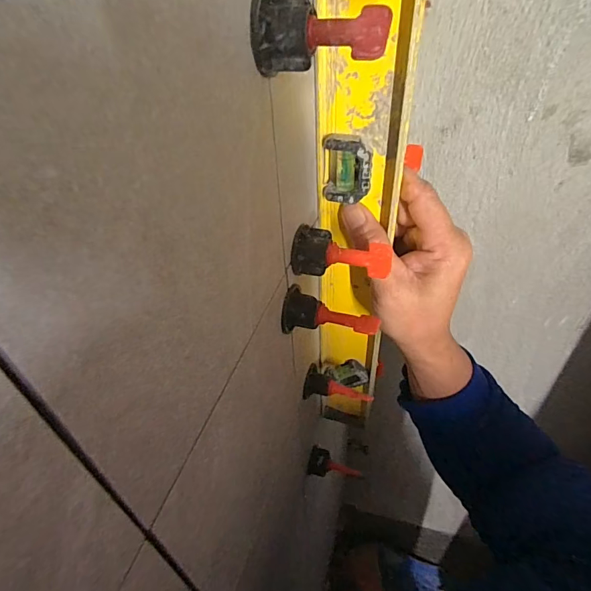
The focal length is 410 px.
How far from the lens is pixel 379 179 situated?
0.862 feet

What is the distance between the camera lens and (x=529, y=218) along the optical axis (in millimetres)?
501

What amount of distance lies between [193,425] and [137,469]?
34 millimetres

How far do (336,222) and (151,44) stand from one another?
0.680ft

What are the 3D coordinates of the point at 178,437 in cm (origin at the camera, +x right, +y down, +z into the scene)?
(-4.3, 5.3, 15.0)

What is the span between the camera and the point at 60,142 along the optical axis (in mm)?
81

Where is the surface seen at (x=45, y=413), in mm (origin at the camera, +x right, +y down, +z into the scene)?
(-55, 26, 90)

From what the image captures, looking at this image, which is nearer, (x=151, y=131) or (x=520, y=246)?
(x=151, y=131)

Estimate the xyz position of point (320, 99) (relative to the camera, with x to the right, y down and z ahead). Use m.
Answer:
(0.015, -0.117, 0.243)

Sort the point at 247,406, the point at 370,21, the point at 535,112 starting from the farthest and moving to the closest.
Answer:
1. the point at 535,112
2. the point at 247,406
3. the point at 370,21

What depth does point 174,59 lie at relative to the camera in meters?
0.111

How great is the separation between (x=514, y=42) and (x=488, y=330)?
0.393m

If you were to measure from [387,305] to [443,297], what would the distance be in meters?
0.038

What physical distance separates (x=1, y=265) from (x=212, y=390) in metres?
0.111

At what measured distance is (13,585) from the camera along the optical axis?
0.088 meters

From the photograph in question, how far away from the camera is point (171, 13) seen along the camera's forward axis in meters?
0.107

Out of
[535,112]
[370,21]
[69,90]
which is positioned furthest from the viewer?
[535,112]

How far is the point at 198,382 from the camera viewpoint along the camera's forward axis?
158 millimetres

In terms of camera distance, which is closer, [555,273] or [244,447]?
[244,447]

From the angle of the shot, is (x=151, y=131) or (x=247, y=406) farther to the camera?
(x=247, y=406)

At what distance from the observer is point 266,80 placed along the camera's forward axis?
17.2cm

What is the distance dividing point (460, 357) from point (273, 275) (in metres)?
0.186

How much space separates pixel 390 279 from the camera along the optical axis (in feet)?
0.890
